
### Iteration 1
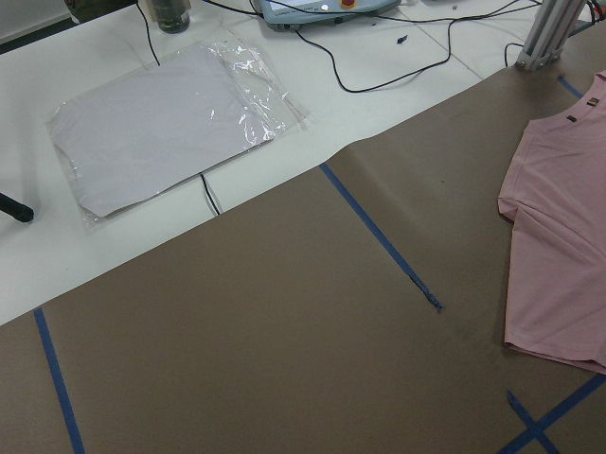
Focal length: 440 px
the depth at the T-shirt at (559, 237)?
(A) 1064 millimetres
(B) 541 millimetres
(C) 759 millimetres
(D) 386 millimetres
(B) 541 millimetres

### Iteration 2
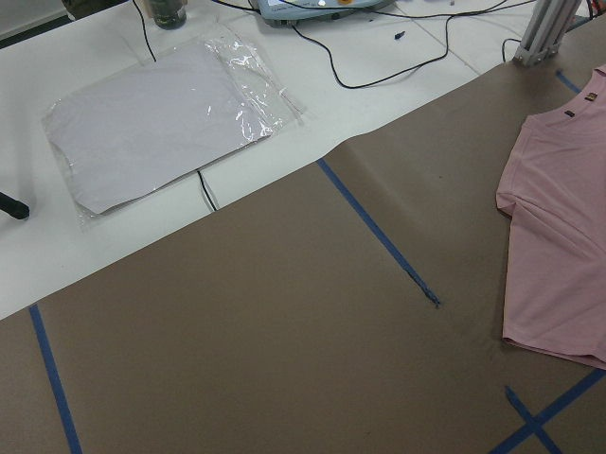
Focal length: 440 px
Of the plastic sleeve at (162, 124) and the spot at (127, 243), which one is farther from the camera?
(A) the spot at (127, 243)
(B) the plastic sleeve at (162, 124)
(B) the plastic sleeve at (162, 124)
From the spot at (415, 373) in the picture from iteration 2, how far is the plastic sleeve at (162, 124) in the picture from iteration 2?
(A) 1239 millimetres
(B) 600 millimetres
(B) 600 millimetres
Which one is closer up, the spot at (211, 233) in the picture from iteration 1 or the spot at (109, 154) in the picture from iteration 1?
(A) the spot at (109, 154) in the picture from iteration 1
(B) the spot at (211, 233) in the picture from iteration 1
(B) the spot at (211, 233) in the picture from iteration 1

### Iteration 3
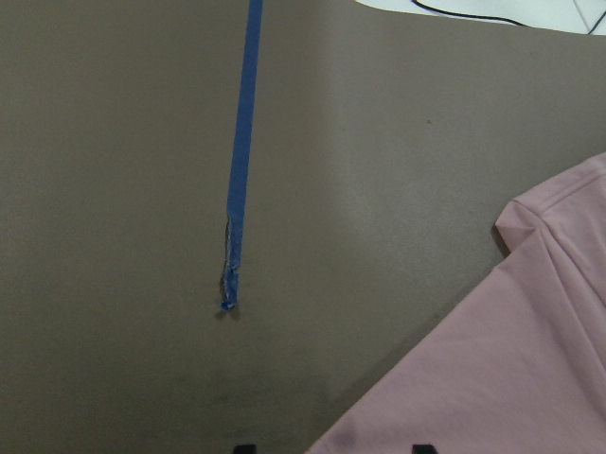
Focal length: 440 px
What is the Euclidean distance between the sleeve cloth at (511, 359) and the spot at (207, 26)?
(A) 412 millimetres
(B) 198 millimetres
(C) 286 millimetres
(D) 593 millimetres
(C) 286 millimetres
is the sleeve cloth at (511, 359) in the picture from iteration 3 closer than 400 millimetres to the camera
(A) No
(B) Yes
(B) Yes
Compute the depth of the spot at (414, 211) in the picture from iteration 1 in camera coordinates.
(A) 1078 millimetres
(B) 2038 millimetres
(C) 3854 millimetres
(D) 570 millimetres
(D) 570 millimetres
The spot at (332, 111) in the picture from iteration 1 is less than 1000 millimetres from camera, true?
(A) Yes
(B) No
(A) Yes
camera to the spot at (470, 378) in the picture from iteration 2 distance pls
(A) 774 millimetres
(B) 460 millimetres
(B) 460 millimetres
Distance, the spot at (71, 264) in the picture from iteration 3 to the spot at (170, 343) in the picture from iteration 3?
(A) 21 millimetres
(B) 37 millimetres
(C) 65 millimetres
(C) 65 millimetres
